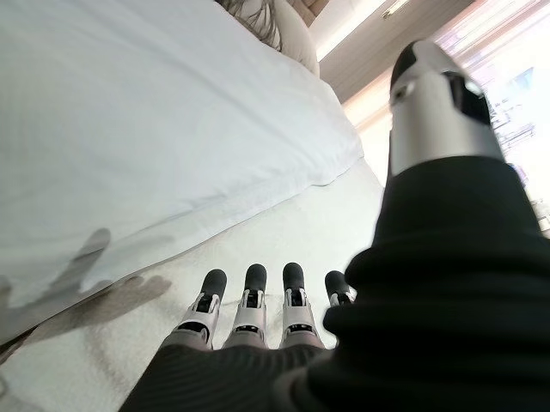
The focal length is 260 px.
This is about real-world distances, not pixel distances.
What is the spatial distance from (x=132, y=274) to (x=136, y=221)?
52mm

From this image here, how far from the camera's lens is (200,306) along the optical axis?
10.5 centimetres

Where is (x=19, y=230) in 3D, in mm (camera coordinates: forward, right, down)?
(233, -219, 19)

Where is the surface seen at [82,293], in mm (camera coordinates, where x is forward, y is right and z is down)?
(242, -170, 77)

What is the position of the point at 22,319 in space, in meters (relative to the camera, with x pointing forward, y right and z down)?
(0.229, -0.213, 0.097)

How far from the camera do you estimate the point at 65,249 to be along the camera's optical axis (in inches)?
9.59

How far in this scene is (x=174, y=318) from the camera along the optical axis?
27.0 centimetres

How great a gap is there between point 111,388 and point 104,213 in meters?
0.169

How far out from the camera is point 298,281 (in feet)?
0.406

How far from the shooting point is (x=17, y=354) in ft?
0.775

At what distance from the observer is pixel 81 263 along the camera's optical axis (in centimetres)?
24.6

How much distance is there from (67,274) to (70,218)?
51mm

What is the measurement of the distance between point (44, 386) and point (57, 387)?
11 mm

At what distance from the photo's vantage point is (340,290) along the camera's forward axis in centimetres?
12.1

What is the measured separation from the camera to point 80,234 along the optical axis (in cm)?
25.1

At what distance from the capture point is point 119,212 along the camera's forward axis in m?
0.268

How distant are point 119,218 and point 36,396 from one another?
0.175m

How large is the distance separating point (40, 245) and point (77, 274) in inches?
1.57
